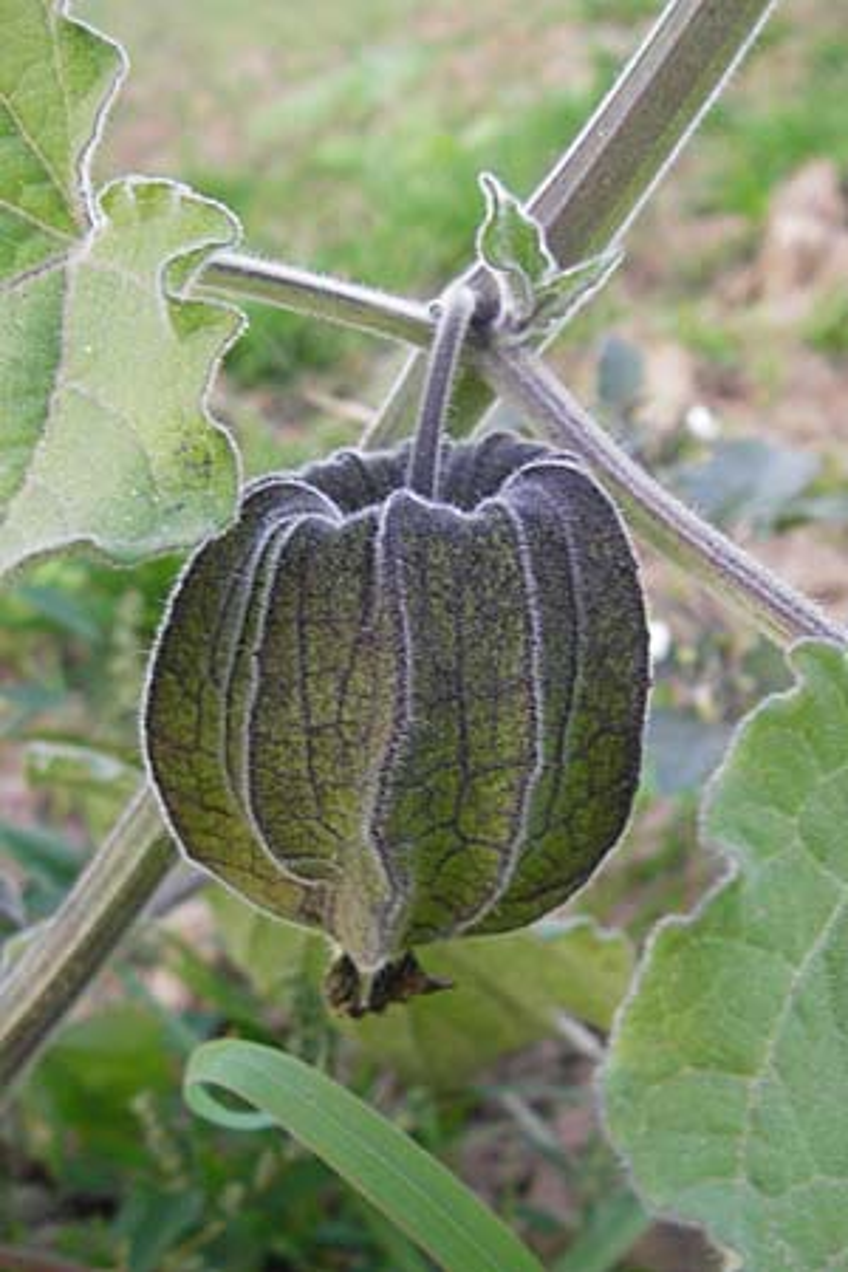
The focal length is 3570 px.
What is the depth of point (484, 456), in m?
0.231
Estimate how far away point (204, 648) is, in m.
0.218
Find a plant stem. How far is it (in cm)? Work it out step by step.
Pixel: (315, 295)
Edges: (204, 269), (431, 326)
Apparent size = sqrt((431 - 204)**2 + (326 - 269)**2) = 234 px
True size ~ 1.5 cm
Depth = focal length * true size / apparent size = 3570 * 1.5 / 234 = 22.9 cm
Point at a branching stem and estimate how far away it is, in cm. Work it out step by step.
Pixel: (439, 388)
Edges: (416, 493), (462, 286)
Apparent size = sqrt((462 - 416)**2 + (493 - 286)**2) = 212 px
True size ~ 1.3 cm
Depth = focal length * true size / apparent size = 3570 * 1.3 / 212 = 21.9 cm
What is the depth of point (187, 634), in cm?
21.9
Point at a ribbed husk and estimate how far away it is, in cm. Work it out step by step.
Pixel: (405, 696)
Edges: (224, 877), (603, 493)
Apparent size = sqrt((603 - 224)**2 + (877 - 493)**2) = 540 px
True size ~ 3.3 cm
Depth = focal length * true size / apparent size = 3570 * 3.3 / 540 = 21.8 cm
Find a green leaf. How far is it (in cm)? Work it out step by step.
Pixel: (476, 999)
Edges: (244, 973), (620, 999)
Apparent size = sqrt((620 - 244)**2 + (999 - 973)**2) = 377 px
True size ~ 3.1 cm
Depth = focal length * true size / apparent size = 3570 * 3.1 / 377 = 29.4 cm
